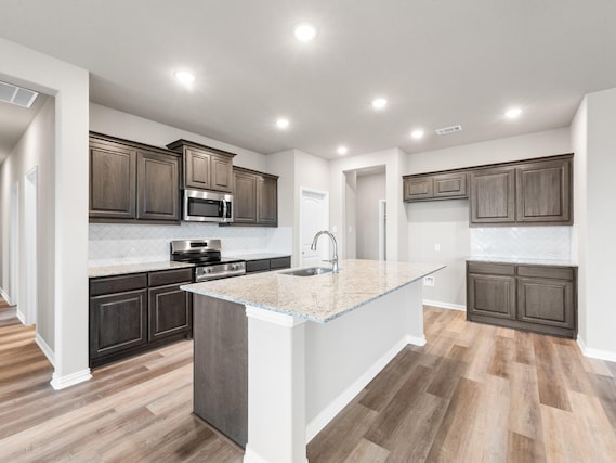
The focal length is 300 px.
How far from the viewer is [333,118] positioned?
380 cm

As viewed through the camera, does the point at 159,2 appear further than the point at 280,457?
Yes

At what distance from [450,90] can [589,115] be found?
1494 millimetres

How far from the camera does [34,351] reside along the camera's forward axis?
3.12 meters

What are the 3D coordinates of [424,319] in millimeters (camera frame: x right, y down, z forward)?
(1720, 1292, 4413)

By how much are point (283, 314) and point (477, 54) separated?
8.46 ft

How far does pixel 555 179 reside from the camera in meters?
3.91

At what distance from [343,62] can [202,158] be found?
89.4 inches

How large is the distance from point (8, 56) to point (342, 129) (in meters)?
3.40

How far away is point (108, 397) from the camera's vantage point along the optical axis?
228cm

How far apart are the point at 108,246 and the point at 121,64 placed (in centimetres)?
199

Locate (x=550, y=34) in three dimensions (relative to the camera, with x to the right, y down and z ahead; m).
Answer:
(1.78, -1.45, 2.21)

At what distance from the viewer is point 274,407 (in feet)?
4.96

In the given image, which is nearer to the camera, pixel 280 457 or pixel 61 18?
pixel 280 457

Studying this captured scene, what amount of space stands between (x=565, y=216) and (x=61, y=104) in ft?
18.4

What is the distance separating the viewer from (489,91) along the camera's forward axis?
3.07 meters

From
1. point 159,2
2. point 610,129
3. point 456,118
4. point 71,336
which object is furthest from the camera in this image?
point 456,118

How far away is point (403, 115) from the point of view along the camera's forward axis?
3.69 meters

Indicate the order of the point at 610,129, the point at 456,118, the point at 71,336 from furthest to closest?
the point at 456,118 > the point at 610,129 > the point at 71,336

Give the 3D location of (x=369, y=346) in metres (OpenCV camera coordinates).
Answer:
(0.53, 1.00, 2.59)

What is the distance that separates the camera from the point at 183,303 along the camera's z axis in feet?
11.1

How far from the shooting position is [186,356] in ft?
10.0
